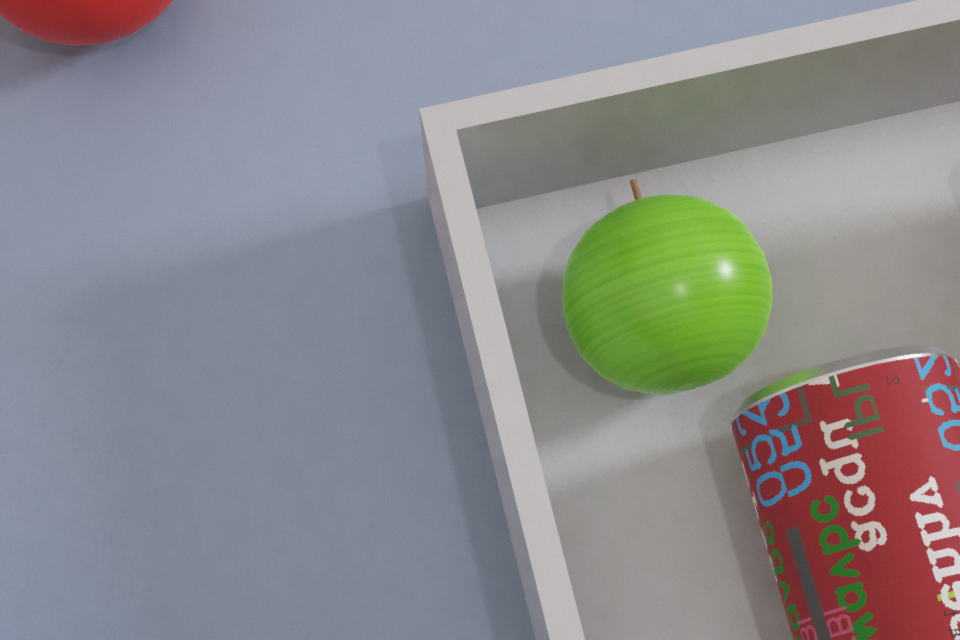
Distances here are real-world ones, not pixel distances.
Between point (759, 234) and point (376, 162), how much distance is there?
5.56 inches

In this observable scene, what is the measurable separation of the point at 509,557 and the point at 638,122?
153mm

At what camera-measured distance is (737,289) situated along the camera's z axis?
482mm

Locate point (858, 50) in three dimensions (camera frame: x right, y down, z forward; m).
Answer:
(0.123, -0.088, 0.503)

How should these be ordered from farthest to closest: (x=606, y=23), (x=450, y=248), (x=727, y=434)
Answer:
(x=606, y=23)
(x=727, y=434)
(x=450, y=248)

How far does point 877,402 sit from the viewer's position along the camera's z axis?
45.9 centimetres

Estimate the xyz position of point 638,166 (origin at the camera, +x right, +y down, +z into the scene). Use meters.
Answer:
(0.057, -0.055, 0.555)

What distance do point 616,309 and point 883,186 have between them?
0.447 ft

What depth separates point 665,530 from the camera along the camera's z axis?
0.522 m

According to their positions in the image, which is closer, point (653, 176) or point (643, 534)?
point (643, 534)

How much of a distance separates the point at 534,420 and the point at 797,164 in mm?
136

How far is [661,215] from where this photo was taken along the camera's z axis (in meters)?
0.488

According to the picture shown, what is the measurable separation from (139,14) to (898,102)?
0.894 feet

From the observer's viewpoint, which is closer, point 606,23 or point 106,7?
point 106,7

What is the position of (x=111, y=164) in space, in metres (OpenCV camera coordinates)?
(-0.135, -0.057, 0.566)

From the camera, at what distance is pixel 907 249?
552 mm

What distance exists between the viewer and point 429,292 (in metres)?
0.551

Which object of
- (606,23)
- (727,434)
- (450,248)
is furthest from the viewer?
(606,23)

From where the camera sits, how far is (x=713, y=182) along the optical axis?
560 mm

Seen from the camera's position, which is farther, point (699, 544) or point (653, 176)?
point (653, 176)

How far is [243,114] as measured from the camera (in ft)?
1.877

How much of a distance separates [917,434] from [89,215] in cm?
29.9

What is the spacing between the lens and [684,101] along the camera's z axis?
51.0cm
